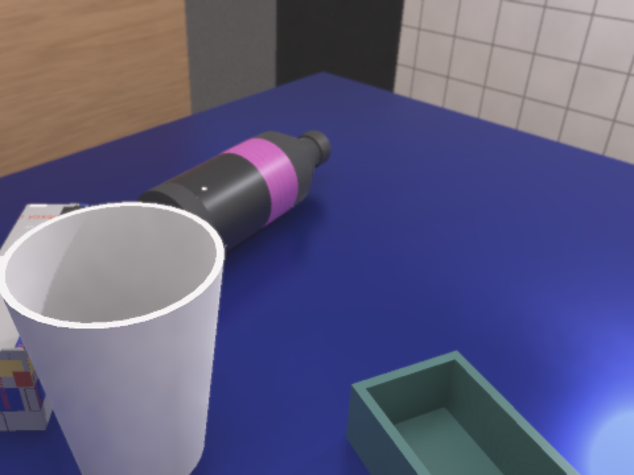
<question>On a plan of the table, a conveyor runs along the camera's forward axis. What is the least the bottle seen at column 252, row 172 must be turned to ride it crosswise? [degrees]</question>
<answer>approx. 56°</answer>
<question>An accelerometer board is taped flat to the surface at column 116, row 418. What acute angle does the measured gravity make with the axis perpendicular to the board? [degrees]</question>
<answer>approx. 83°</answer>
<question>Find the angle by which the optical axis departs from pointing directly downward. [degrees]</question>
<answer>approx. 58°</answer>
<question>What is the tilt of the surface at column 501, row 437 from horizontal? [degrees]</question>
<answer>approx. 90°</answer>
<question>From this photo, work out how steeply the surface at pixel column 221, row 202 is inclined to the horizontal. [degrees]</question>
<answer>approx. 50°</answer>
